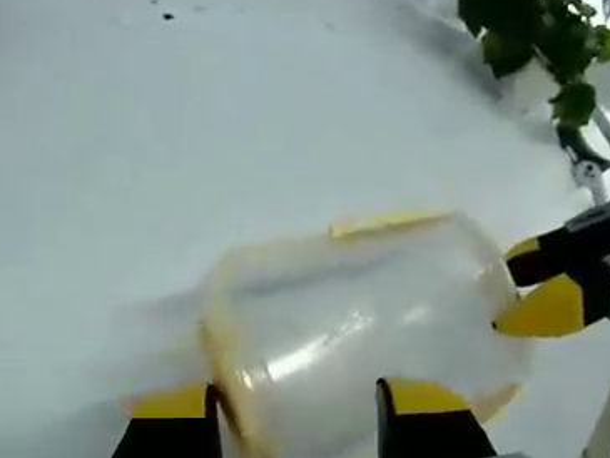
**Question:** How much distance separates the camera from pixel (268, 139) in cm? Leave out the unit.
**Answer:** 25.9

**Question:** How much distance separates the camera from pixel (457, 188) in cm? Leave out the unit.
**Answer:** 33.9

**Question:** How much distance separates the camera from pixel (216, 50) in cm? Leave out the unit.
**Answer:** 28.6

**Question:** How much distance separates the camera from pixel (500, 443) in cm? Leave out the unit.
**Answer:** 21.9

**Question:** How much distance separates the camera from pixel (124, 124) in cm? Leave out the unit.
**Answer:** 21.2

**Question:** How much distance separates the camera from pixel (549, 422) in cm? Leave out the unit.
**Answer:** 25.2

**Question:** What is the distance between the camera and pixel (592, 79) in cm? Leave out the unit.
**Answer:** 42.5

